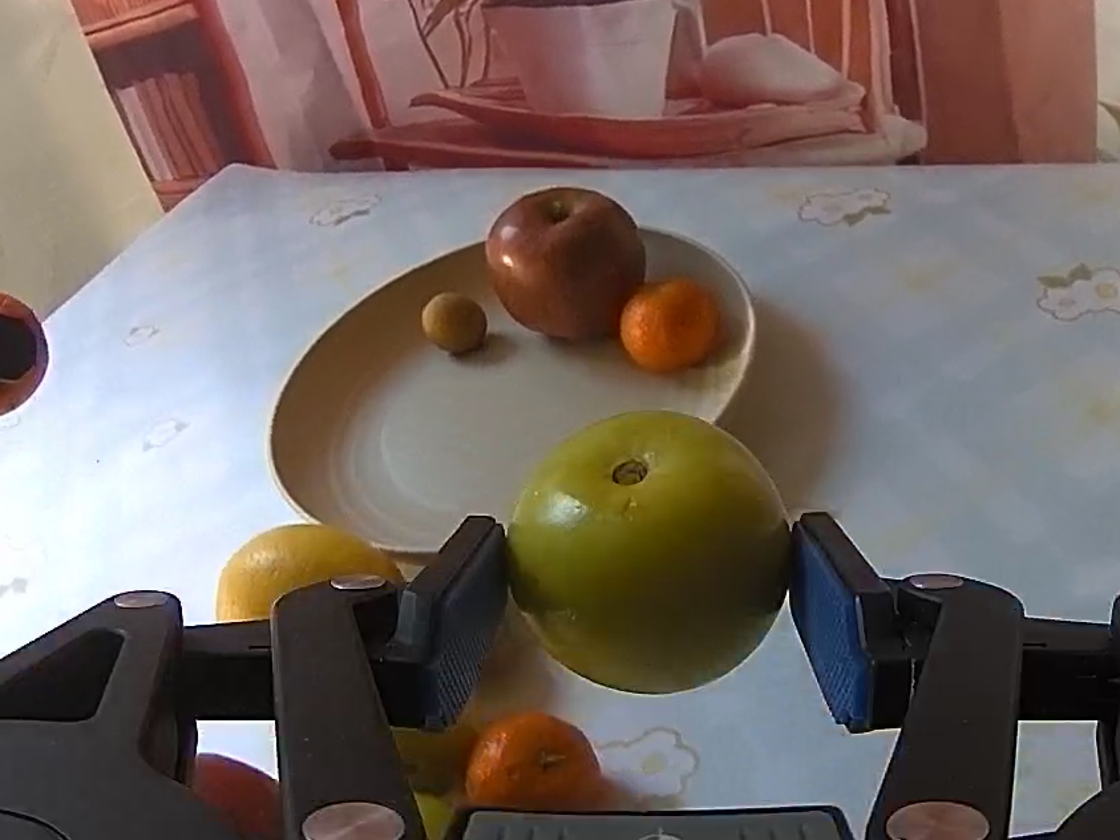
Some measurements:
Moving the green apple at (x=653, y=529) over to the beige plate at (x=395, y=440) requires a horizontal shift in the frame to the left.
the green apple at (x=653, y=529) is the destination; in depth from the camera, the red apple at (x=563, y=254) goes closer
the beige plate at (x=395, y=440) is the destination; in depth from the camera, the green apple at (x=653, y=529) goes farther
